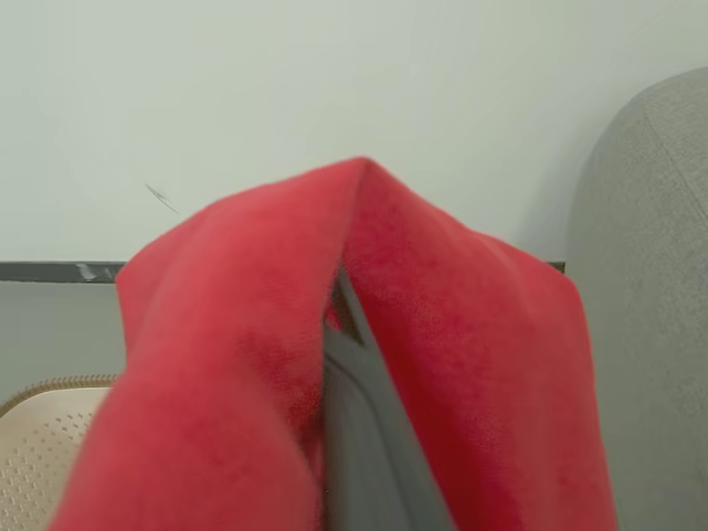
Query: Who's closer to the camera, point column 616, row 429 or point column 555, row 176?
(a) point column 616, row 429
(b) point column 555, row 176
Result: a
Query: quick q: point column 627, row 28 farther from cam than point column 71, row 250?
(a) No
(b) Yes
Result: a
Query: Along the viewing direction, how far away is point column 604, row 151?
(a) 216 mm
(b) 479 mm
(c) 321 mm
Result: b
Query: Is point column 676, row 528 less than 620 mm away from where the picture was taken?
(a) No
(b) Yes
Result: b
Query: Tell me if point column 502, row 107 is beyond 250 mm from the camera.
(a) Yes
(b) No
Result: a
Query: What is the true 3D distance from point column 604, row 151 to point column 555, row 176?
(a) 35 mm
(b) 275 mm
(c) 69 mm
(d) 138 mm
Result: d
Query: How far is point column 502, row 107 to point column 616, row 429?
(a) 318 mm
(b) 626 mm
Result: a
